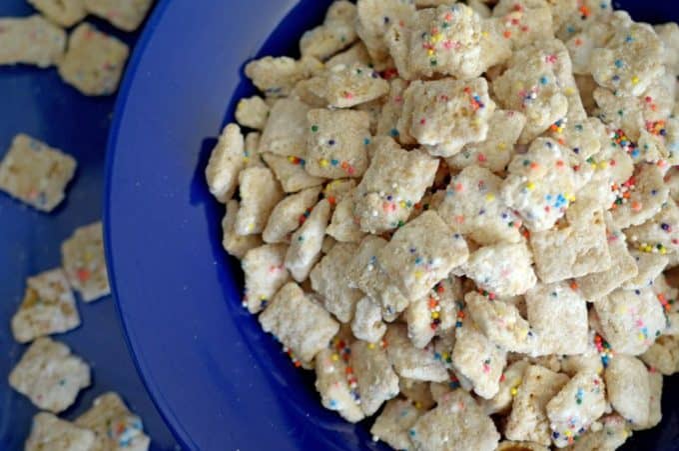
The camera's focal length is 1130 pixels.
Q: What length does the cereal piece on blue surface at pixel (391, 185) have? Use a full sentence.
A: The overall length of the cereal piece on blue surface at pixel (391, 185) works out to 2 centimetres.
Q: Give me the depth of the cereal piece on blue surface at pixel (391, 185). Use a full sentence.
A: Measured from the camera, the cereal piece on blue surface at pixel (391, 185) is 27 centimetres away.
